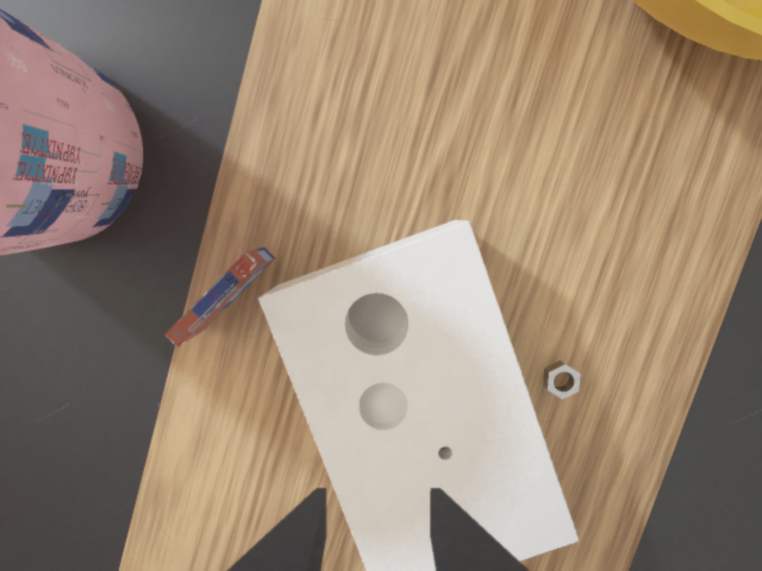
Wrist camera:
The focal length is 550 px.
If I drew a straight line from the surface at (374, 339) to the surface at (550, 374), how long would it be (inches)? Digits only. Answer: 4
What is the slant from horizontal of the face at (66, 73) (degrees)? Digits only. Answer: 88
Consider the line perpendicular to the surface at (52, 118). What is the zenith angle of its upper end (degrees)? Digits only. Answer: 89
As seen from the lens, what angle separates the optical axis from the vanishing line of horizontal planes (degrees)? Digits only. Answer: 83
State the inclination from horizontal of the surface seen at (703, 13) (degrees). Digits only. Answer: 90
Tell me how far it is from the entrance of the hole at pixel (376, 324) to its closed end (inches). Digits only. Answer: 1
